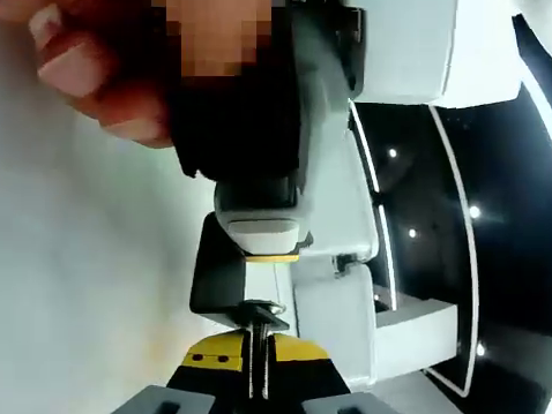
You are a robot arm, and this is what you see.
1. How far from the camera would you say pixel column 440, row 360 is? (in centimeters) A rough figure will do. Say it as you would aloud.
two hundred eleven centimetres
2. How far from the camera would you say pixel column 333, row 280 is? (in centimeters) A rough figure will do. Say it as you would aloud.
seventy-two centimetres
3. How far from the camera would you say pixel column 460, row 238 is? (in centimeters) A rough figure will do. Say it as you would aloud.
two hundred fifty-seven centimetres
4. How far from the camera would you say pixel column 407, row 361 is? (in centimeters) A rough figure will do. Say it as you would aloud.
two hundred nineteen centimetres
